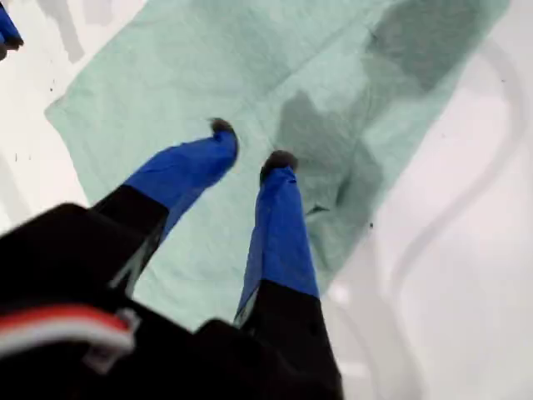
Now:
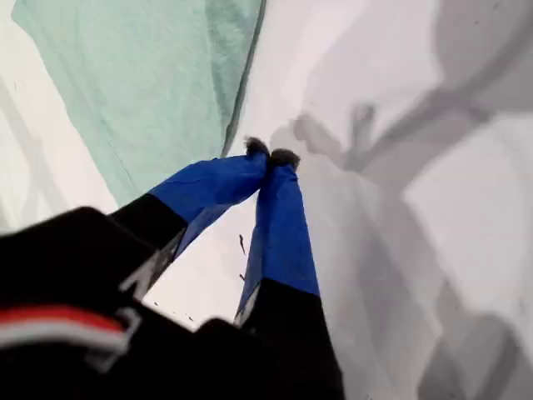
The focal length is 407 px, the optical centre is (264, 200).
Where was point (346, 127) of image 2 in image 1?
[390, 372]
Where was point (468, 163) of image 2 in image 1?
out of view
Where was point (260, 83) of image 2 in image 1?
[339, 321]
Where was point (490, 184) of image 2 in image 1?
out of view
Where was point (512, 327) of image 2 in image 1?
out of view
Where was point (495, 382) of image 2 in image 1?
out of view
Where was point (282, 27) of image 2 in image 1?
[366, 304]
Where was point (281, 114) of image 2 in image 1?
[349, 344]
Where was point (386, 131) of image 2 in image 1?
[413, 386]
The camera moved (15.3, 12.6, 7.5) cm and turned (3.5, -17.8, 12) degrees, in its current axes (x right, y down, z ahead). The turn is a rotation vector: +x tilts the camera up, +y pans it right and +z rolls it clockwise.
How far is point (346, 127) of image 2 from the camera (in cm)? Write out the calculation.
In image 1: (390, 372)
Lens distortion: small
With the camera's turn undone = (390, 372) rotated by (-3.5, 17.8, -12) degrees = (602, 386)
Shift in y = 386 - 127 = 259 px
Pixels from centre = 386 - 200 = 186 px
Depth = (focal length × move down - pixels from centre × move ahead) / shift = (407 × 12.6 - 186 × 7.5) / 259 = (5128.2 - 1395) / 259 = 3733.2 / 259 = 14.4 cm
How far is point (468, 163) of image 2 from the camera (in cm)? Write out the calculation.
In image 1: out of view, so can't triangulate
Depth ≈ 12.2 cm
